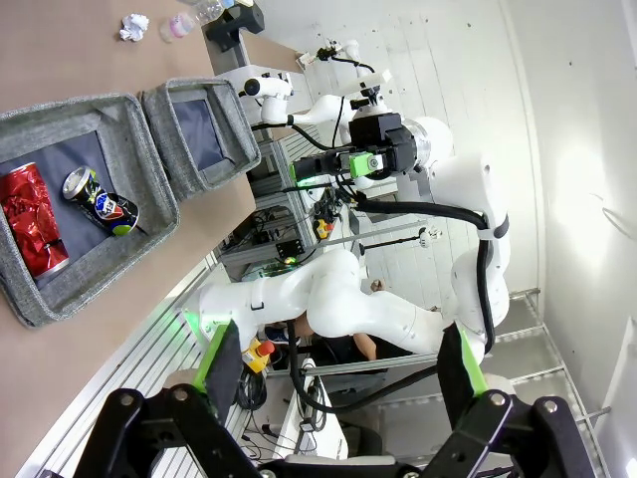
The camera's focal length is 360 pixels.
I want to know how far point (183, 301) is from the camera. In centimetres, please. About 81.3 centimetres.
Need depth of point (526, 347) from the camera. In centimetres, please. That's 302.7 centimetres.
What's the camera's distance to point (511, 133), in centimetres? The depth is 289.8 centimetres.
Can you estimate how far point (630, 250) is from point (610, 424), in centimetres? Roughly 130.7 centimetres.
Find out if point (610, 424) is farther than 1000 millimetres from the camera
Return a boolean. True
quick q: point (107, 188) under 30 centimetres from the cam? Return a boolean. False
